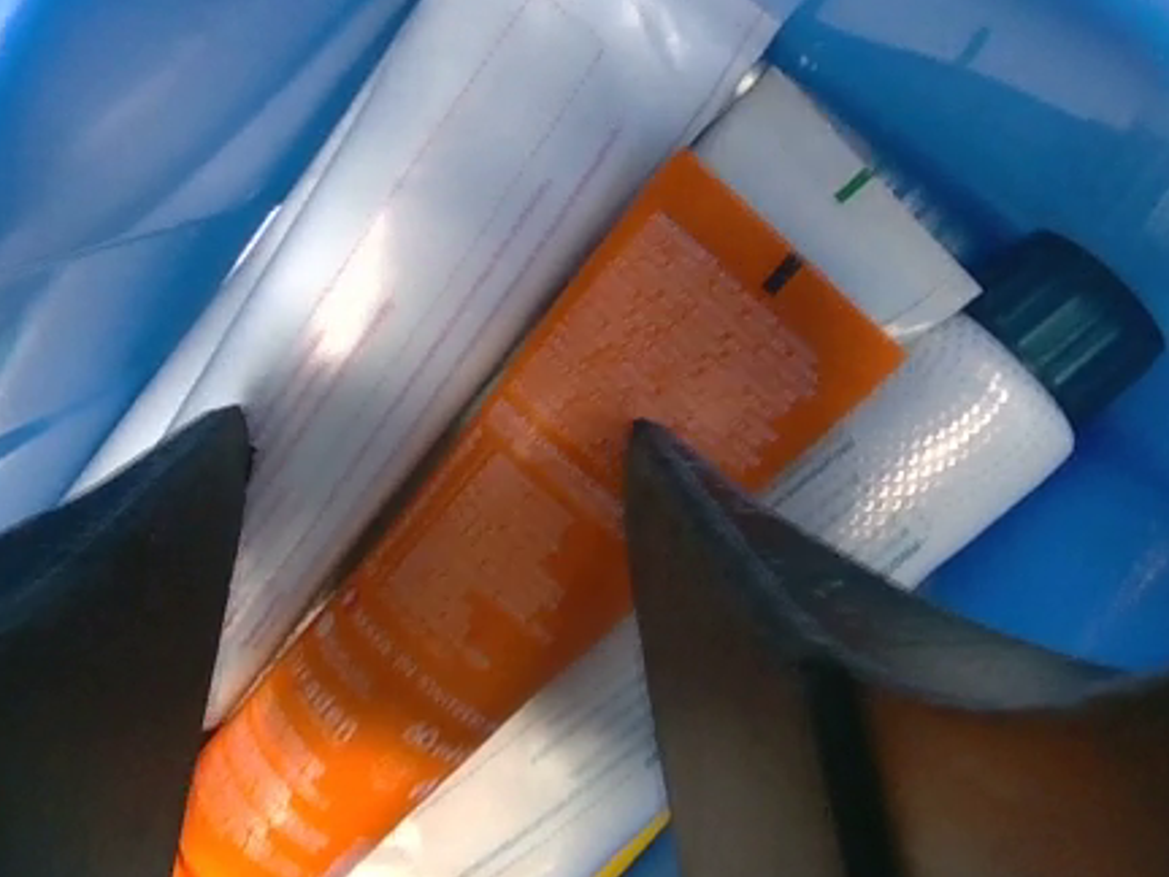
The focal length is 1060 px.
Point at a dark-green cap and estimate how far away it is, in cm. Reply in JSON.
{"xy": [1056, 307], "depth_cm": 15.3}
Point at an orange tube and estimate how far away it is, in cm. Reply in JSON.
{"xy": [694, 323], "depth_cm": 14.4}
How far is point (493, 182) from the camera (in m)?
0.155
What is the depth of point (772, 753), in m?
0.078
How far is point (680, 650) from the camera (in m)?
0.111
